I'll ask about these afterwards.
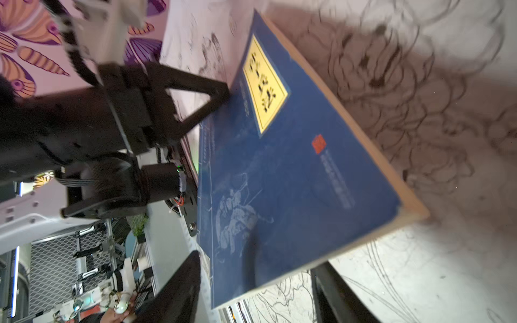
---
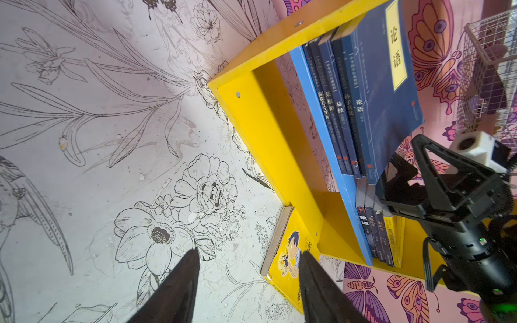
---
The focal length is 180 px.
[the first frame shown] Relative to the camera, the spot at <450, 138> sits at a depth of 9.2 cm.
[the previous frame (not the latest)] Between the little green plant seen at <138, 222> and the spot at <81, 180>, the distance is 47.0 cm.
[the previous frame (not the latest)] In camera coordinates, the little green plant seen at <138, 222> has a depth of 62.9 cm.
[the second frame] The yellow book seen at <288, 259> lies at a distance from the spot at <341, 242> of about 19.9 cm.
